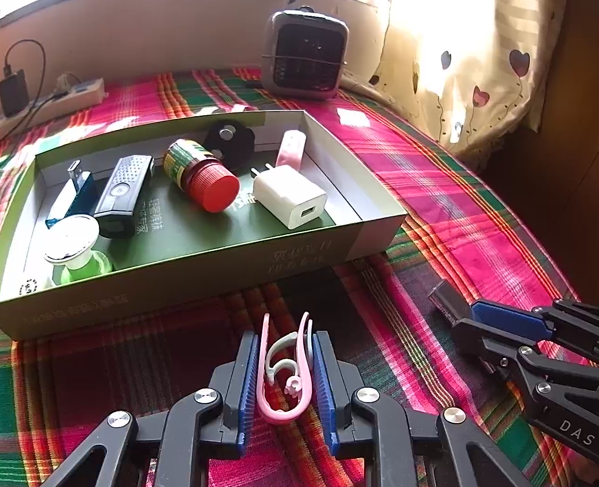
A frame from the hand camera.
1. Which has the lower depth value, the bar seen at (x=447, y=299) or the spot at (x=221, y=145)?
The bar seen at (x=447, y=299) is nearer.
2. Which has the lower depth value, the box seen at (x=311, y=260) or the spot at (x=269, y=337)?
The spot at (x=269, y=337) is nearer.
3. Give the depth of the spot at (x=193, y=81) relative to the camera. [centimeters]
Somewhere near 39.4 cm.
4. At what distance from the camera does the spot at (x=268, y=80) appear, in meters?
It's roughly 0.357 m from the lens.
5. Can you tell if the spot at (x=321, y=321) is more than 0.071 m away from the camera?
Yes.
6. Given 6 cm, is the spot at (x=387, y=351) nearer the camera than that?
No.
